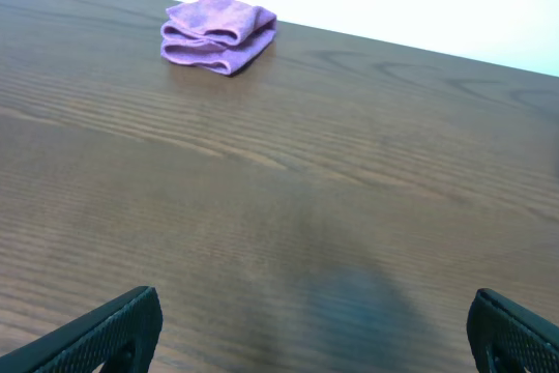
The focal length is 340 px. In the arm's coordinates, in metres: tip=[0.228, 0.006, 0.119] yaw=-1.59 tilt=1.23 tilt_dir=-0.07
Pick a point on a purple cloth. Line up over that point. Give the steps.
Purple cloth: pixel (218, 31)
Where the gripper would land: below the image
Gap right in the image ~ -0.102 m
Gap up in the image ~ 0.373 m
Image right, in the arm's axes = (cos(yaw), sin(yaw)) = (cos(-1.59), sin(-1.59)) = (-0.019, -1.000)
Image up, in the arm's axes = (-sin(yaw), cos(yaw)) = (1.000, -0.019)
Move = gap right * image right + gap up * image up = -0.102 * (-0.019, -1.000) + 0.373 * (1.000, -0.019) = (0.375, 0.095) m
New position = tip + move = (0.228, 0.006) + (0.375, 0.095) = (0.603, 0.101) m
Distance to move = sqrt(0.375**2 + 0.095**2) = 0.387 m
Lined up to begin with (within 0.02 m)? 0.387 >= 0.02, so no
